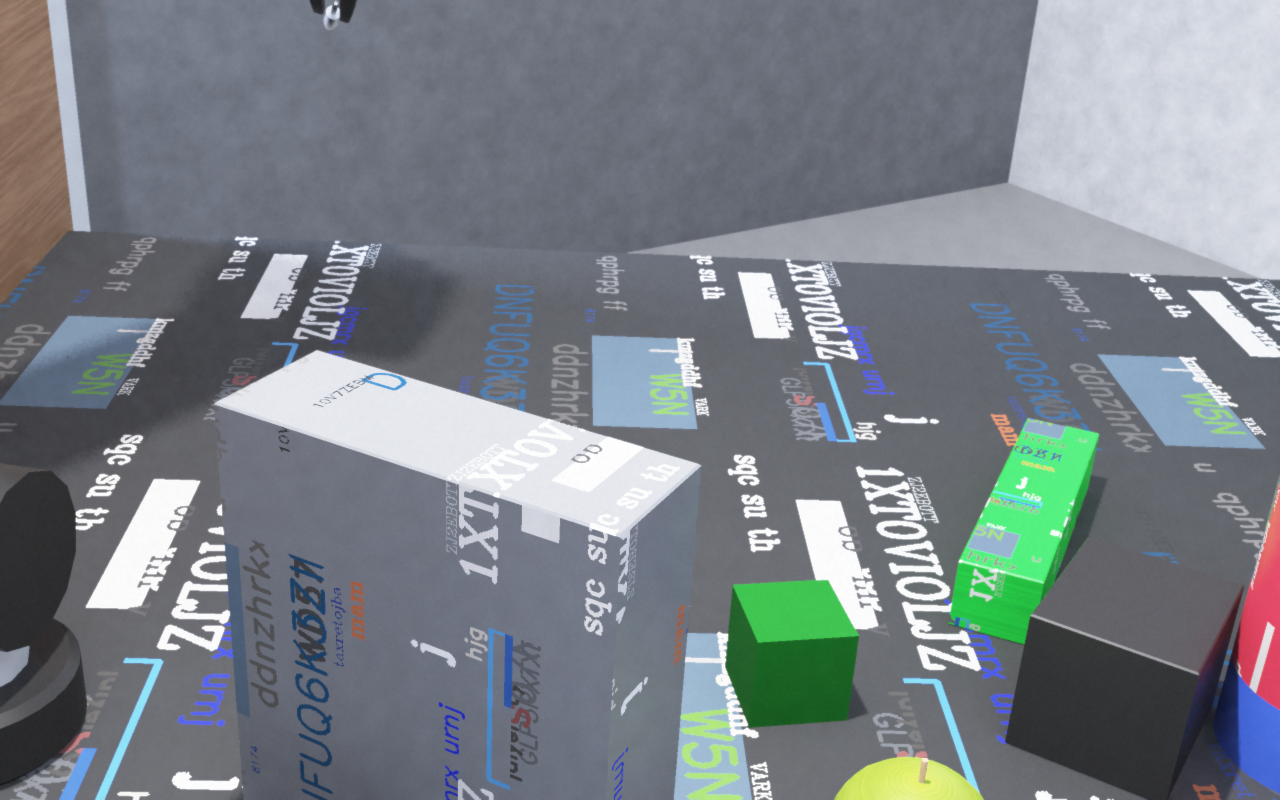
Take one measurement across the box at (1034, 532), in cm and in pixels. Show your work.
True span ≈ 4.6 cm
Edge pixels: (982, 514), (1067, 544)
Span in pixels = √((1067 − 982)² + (544 − 514)²) = 90 px
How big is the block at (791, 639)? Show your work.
True span ≈ 6.5 cm
Edge pixels: (788, 582), (796, 723)
Span in pixels = √((796 − 788)² + (723 − 582)²) = 141 px
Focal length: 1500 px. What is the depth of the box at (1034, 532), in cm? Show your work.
Distance = focal length × true span ÷ span in pixels = 1500 × 4.6 ÷ 90 = 76.7 cm
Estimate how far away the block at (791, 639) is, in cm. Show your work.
Distance = focal length × true span ÷ span in pixels = 1500 × 6.5 ÷ 141 = 69.1 cm
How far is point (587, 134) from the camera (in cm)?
326.5
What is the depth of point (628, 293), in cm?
116.5
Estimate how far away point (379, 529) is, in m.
0.506
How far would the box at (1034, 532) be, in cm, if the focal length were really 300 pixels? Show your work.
Distance = focal length × true span ÷ span in pixels = 300 × 4.6 ÷ 90 = 15.3 cm
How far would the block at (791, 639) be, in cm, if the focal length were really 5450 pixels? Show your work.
Distance = focal length × true span ÷ span in pixels = 5450 × 6.5 ÷ 141 = 251.2 cm
